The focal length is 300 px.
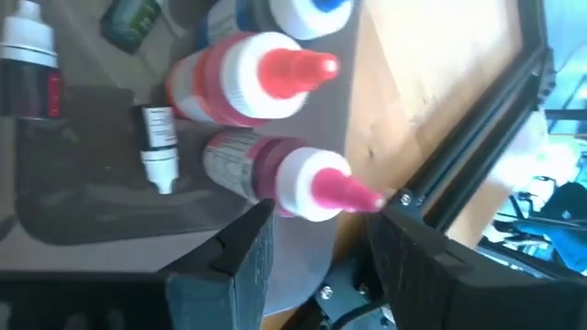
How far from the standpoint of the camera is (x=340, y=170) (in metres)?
0.118

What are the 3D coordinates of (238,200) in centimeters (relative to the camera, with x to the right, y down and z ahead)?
(-3.7, 2.5, 20.5)

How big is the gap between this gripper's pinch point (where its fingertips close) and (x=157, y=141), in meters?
0.094

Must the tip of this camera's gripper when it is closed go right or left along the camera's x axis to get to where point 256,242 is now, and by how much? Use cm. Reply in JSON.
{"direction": "left", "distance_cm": 2.0}

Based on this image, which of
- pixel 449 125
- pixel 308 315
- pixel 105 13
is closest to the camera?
pixel 105 13

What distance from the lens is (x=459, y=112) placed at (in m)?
0.342

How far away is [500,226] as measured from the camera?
2412 millimetres

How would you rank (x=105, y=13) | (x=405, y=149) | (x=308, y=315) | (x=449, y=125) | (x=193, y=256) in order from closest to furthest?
(x=193, y=256) < (x=105, y=13) < (x=308, y=315) < (x=405, y=149) < (x=449, y=125)

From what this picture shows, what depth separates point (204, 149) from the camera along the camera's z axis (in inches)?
7.26

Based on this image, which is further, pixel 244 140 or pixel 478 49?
pixel 478 49

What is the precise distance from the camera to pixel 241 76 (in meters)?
0.102

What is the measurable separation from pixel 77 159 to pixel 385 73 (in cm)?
23.8

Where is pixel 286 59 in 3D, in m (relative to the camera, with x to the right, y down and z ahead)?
(-0.002, -0.034, 0.098)

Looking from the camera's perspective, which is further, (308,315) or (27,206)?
(308,315)

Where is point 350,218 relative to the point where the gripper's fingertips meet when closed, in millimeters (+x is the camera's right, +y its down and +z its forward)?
(41, 30, 159)

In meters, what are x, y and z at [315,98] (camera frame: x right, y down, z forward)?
(0.017, -0.049, 0.226)

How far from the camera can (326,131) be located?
0.238m

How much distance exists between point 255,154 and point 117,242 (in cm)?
9.9

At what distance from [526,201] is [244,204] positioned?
9.885 feet

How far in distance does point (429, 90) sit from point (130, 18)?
0.272 m

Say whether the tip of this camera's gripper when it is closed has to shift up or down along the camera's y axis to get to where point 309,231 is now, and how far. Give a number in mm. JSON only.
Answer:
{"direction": "down", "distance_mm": 34}

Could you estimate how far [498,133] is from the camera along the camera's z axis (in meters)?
0.353

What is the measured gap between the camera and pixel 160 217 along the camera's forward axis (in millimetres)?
179

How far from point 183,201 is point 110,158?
0.155ft

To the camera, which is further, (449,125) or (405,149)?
(449,125)

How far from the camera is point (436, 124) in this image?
0.320 metres

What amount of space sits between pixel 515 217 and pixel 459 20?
2.658 meters
